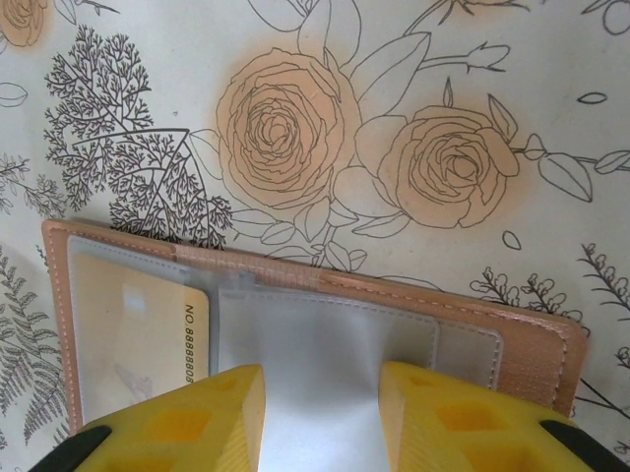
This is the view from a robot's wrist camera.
Query: From this vantage point, how far off is point x=177, y=404 (centimeters)?
Result: 7.2 cm
Query: Which one is deeper in the image, point x=298, y=79 or point x=13, y=213?
Result: point x=13, y=213
Query: What depth does the camera see the sleeve near x=325, y=335 at (centimeters)?
Result: 9.8 cm
Query: what depth is point x=494, y=118 at
(in centimeters)
Result: 7.7 cm
Query: Give me the depth of point x=269, y=206. (in centimeters)
Result: 10.2 cm
Query: In the actual world, point x=177, y=404 is how far from point x=479, y=348 (centimeters)?
Result: 6.4 cm
Query: Depth estimate for point x=479, y=348, please. (in centimeters)
Result: 8.5 cm
Query: How far away does point x=394, y=273 sit from the point where this was shot (centimeters)?
Result: 9.2 cm
